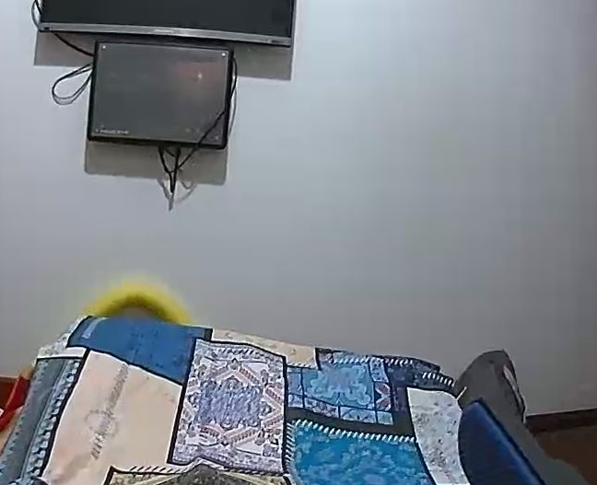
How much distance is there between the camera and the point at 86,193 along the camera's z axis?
5.177 feet

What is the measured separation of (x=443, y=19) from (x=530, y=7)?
371mm

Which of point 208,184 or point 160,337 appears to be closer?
point 160,337

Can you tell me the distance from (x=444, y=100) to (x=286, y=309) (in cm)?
83.6

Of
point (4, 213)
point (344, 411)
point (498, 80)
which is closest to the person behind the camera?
point (344, 411)

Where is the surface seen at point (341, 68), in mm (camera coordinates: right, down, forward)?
(138, -527, 1670)

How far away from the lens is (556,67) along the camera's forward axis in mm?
1820

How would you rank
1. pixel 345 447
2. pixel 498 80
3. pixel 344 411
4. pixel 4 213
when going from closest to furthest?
pixel 345 447, pixel 344 411, pixel 4 213, pixel 498 80

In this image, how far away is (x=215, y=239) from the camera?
1678 millimetres

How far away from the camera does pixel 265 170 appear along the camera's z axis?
1674 mm

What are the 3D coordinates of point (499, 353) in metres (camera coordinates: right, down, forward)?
(0.704, 0.381, 1.856)

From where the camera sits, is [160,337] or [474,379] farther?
[474,379]

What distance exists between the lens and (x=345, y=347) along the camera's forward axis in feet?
5.96

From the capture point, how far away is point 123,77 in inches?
58.01

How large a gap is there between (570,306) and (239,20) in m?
1.56

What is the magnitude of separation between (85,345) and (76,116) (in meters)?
0.90

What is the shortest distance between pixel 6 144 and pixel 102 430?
1.11m

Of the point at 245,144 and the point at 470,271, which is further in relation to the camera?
the point at 470,271

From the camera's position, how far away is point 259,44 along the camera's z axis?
1.58 m

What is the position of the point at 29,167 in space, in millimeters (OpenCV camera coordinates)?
(-790, -226, 1529)

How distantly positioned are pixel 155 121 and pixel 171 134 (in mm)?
59

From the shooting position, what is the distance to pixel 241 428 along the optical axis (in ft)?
2.79

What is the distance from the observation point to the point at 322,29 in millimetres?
1641
